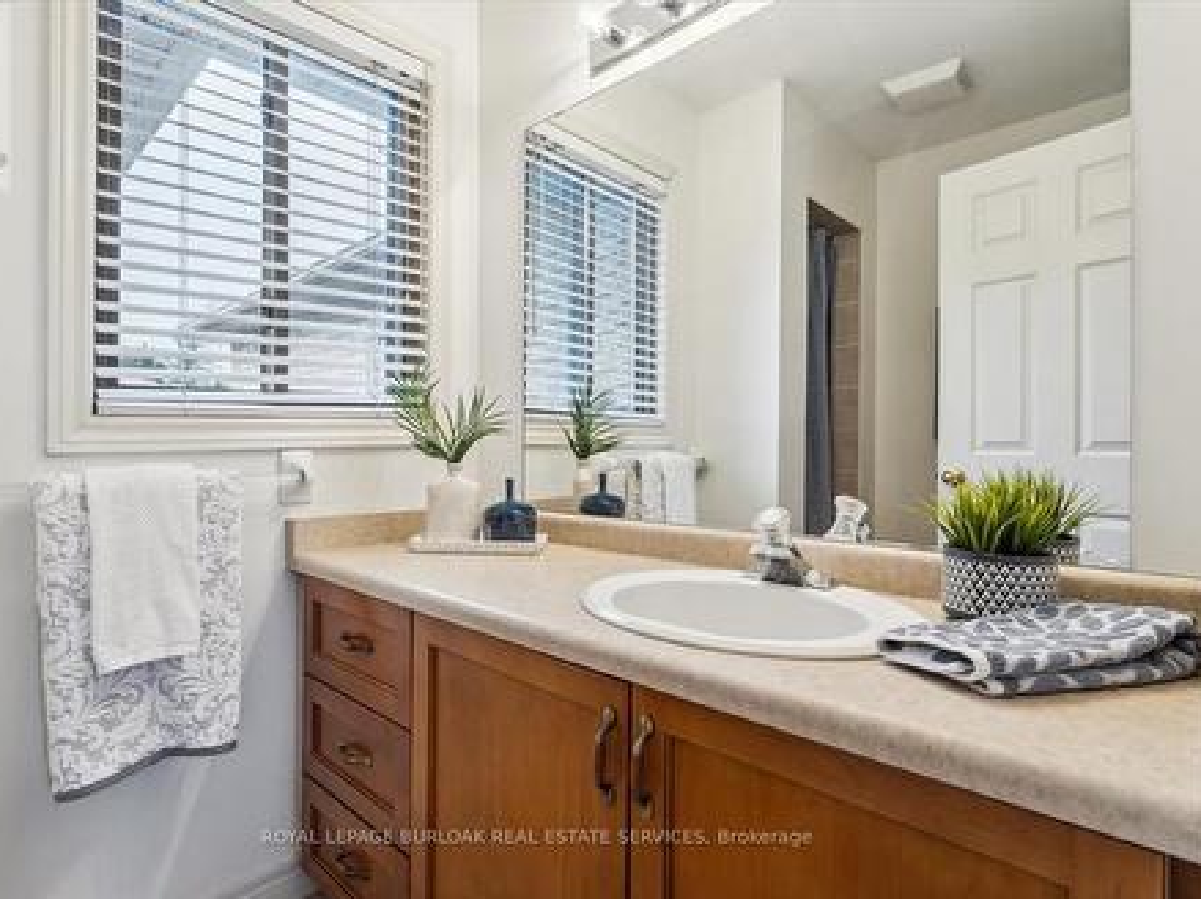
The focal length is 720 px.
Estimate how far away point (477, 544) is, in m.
1.609
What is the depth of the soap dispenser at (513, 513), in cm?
165.8
